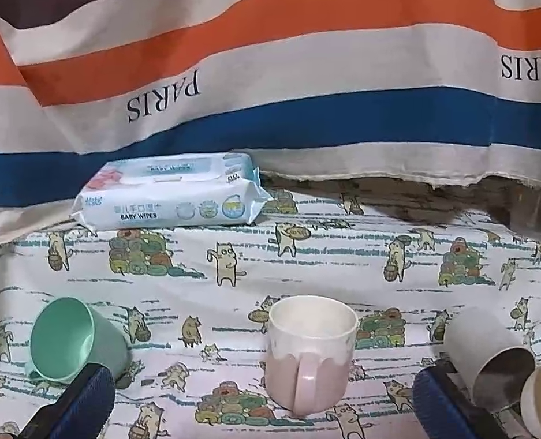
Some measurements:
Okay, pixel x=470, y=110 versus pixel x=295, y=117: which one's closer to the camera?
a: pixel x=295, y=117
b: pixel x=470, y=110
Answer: b
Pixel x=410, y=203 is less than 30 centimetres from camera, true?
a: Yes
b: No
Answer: b
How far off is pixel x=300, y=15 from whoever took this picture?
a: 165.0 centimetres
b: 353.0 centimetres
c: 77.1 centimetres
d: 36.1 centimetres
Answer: d
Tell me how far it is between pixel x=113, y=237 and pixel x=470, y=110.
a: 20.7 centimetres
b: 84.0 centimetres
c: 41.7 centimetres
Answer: c
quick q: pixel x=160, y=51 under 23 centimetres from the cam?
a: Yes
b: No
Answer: b
